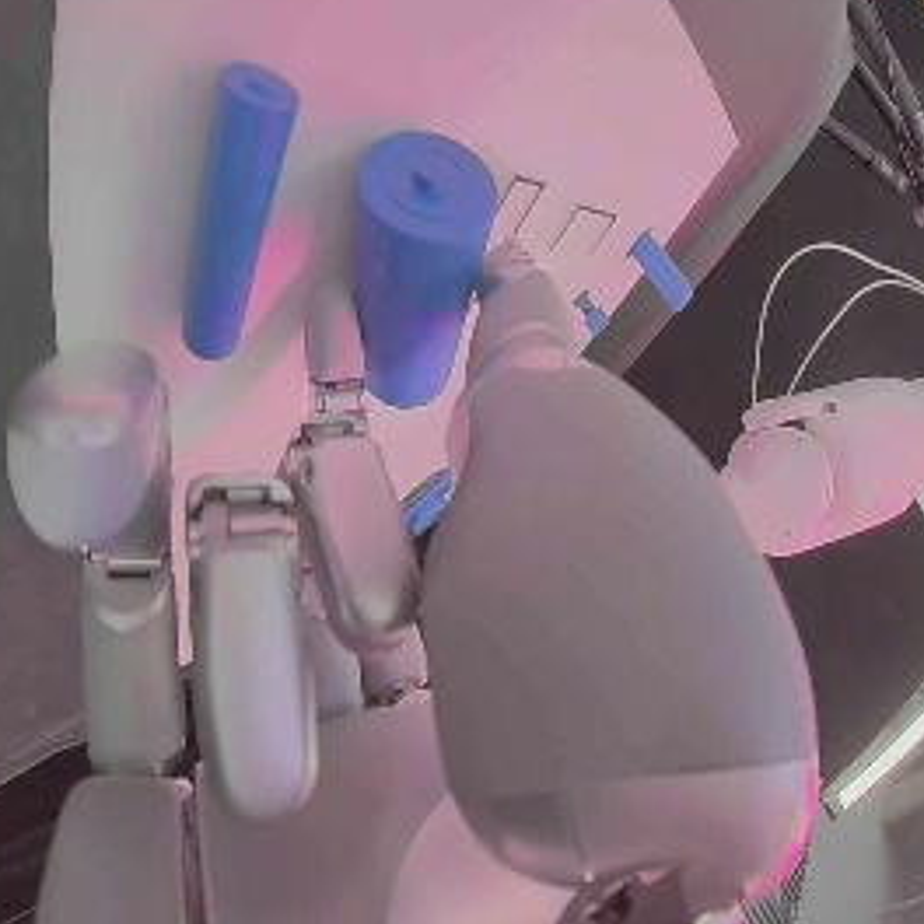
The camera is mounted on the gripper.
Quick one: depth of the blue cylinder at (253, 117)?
6.6 cm
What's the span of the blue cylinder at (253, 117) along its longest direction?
4.9 cm
